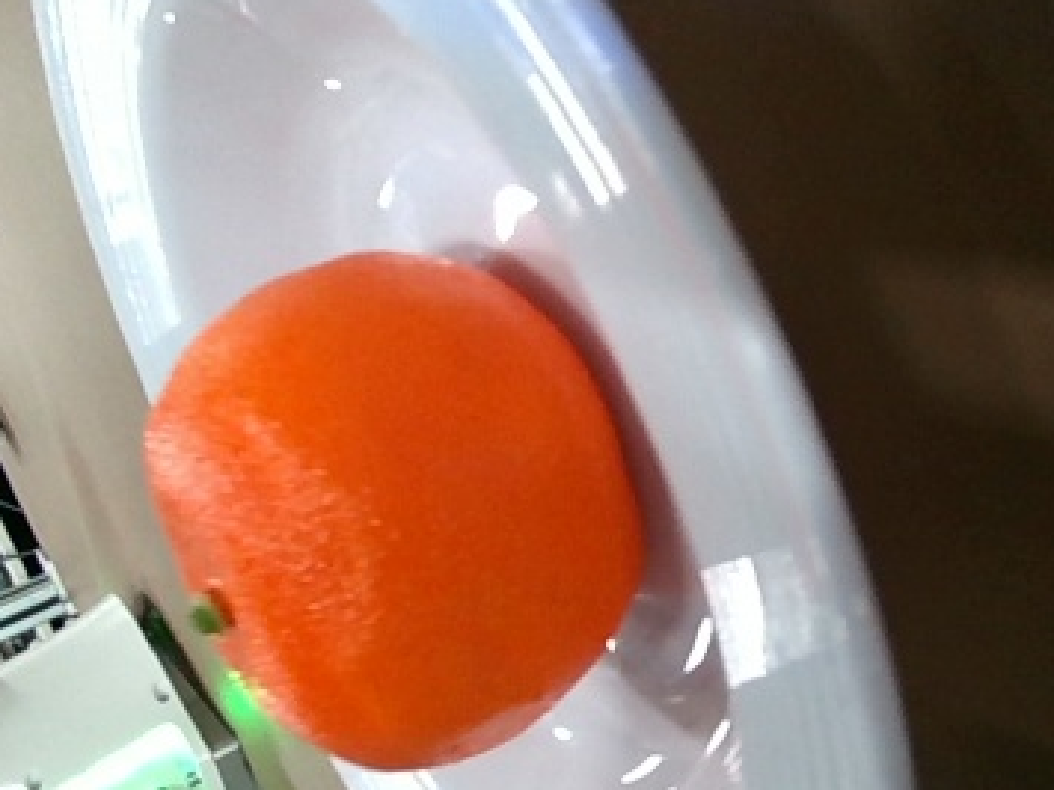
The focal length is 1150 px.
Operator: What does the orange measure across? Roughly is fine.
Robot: 2 inches
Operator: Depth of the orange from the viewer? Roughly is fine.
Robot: 5 inches
